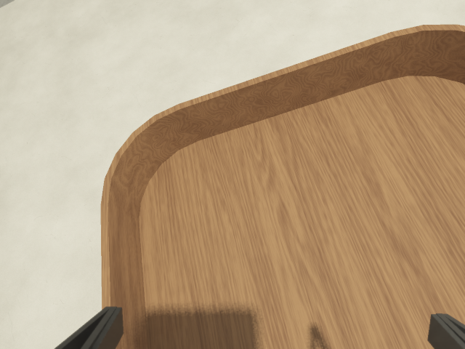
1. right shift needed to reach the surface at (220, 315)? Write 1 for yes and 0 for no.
0
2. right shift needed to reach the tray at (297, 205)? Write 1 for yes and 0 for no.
1
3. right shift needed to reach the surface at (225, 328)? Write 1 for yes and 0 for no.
0
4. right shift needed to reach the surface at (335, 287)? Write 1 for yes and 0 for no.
1
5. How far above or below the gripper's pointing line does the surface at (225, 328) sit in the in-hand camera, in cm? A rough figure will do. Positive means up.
-8
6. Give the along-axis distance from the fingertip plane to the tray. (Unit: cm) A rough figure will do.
15
